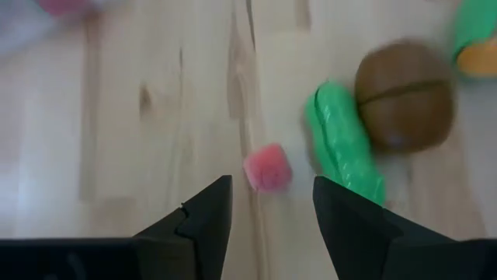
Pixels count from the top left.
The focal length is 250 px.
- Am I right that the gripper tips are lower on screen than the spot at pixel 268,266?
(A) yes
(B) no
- (B) no
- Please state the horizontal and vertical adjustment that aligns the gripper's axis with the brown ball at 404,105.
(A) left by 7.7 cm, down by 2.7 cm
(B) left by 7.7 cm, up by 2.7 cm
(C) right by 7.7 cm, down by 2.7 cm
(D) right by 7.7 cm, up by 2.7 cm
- (D) right by 7.7 cm, up by 2.7 cm
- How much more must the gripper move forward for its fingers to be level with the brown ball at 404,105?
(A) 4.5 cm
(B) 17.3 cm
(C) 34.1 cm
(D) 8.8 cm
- (A) 4.5 cm
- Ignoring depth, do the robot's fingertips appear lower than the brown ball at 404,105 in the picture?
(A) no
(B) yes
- (B) yes
